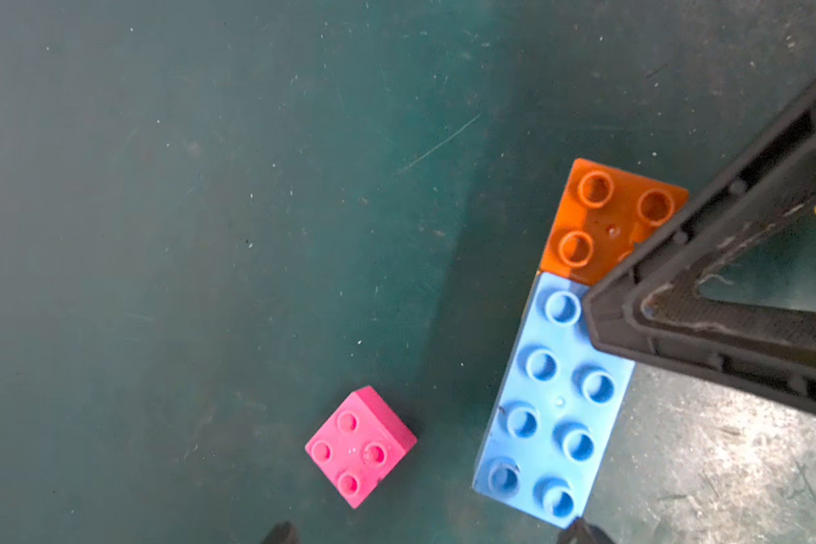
How wide is the loose pink brick at (360, 445) from the gripper's point of view? Use centimetres. Just the number.
=> 3.6
Which is further off, the loose pink brick at (360, 445) or the green mat at (82, 191)?
=> green mat
